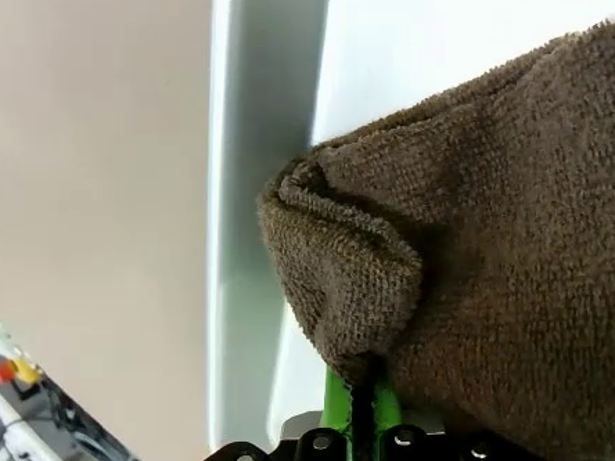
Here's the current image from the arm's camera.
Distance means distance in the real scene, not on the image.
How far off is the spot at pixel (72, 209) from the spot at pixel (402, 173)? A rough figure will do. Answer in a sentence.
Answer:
The spot at pixel (72, 209) lies at a distance from the spot at pixel (402, 173) of about 0.19 m.
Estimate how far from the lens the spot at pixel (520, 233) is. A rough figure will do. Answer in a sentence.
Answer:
The estimated depth of the spot at pixel (520, 233) from the camera is 0.10 m.
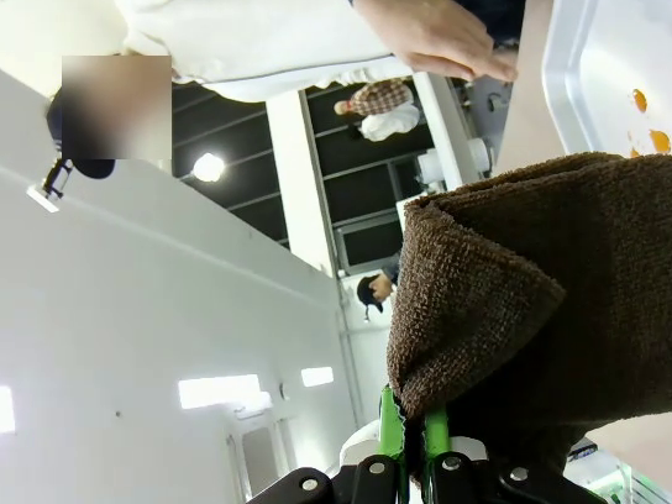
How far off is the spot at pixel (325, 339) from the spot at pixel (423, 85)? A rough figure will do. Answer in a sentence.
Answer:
The spot at pixel (325, 339) lies at a distance from the spot at pixel (423, 85) of about 3.70 m.
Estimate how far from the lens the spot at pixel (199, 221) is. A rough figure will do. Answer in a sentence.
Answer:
The estimated depth of the spot at pixel (199, 221) from the camera is 3.29 m.
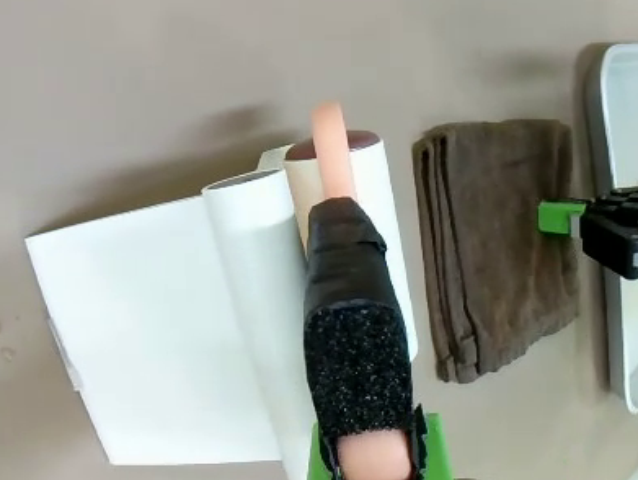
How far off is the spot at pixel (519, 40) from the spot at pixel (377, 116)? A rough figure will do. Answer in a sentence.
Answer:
The spot at pixel (519, 40) lies at a distance from the spot at pixel (377, 116) of about 0.17 m.
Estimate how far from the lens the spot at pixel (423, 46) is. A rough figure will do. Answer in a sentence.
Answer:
The estimated depth of the spot at pixel (423, 46) from the camera is 0.34 m.
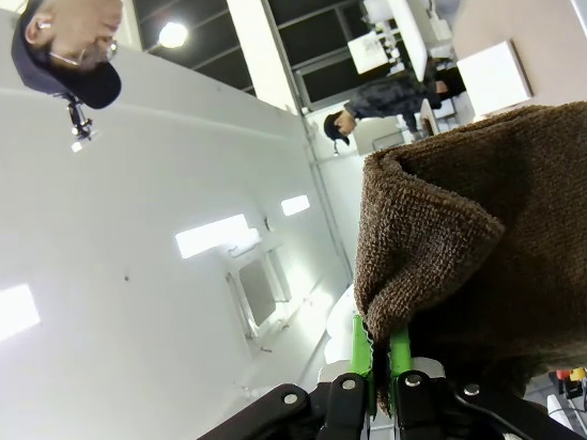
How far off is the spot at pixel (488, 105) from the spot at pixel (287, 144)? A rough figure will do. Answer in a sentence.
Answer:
The spot at pixel (488, 105) lies at a distance from the spot at pixel (287, 144) of about 4.68 m.
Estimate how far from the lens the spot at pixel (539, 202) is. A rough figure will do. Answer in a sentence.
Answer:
The estimated depth of the spot at pixel (539, 202) from the camera is 0.12 m.
